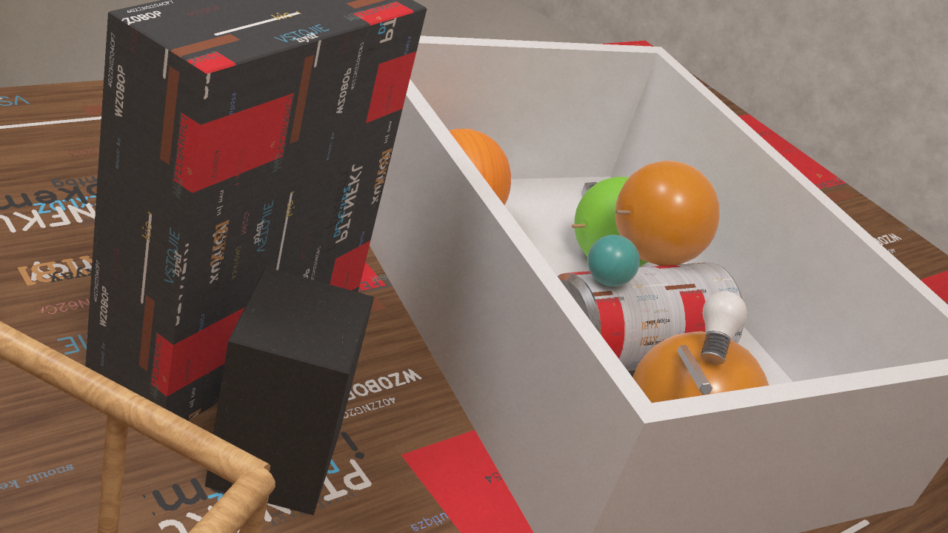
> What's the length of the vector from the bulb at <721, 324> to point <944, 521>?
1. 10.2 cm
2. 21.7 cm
2
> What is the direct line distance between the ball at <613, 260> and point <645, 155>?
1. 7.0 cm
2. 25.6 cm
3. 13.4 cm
2
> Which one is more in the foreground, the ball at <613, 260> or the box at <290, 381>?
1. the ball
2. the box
2
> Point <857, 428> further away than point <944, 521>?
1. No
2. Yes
1
